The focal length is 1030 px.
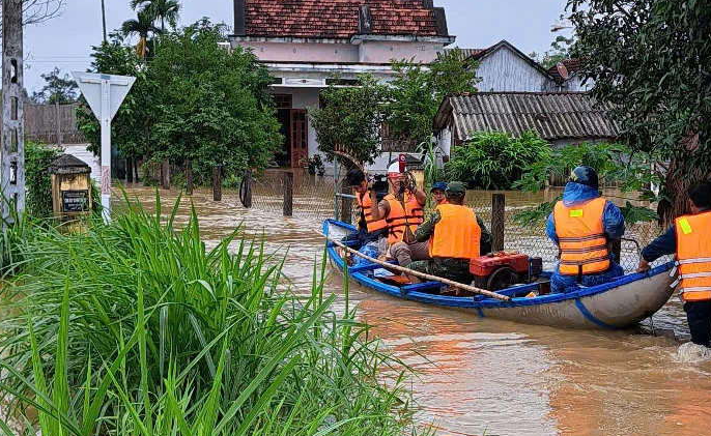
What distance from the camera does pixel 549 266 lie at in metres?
14.7

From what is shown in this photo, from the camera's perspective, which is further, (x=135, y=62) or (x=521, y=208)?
(x=135, y=62)

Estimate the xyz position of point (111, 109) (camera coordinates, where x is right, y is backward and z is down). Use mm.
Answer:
(-2723, -11607, -1220)

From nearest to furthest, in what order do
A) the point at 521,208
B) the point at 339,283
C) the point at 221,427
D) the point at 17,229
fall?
1. the point at 221,427
2. the point at 17,229
3. the point at 339,283
4. the point at 521,208

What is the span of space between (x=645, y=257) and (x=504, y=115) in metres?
18.7

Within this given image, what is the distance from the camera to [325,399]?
541 cm

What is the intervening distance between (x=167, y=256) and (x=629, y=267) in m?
9.62

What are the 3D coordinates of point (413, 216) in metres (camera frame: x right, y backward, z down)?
(0.75, -13.36, -0.02)

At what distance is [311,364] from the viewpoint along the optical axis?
212 inches

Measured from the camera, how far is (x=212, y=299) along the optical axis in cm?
553

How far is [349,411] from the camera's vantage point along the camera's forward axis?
5287mm

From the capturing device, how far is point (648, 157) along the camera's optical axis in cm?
1101

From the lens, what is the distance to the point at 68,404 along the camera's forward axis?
4.24 meters

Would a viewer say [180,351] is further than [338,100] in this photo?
No

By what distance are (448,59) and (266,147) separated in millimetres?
5922

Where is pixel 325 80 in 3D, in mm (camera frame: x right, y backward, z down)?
(-913, -31817, -4268)

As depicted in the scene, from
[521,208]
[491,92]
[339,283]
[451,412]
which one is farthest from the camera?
[491,92]

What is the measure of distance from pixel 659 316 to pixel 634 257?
3963 mm

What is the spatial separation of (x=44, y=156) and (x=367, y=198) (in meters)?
7.74

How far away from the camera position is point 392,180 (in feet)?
46.3

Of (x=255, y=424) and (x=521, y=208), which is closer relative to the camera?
(x=255, y=424)

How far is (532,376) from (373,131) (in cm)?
2143

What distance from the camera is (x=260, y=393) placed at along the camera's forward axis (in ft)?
17.5
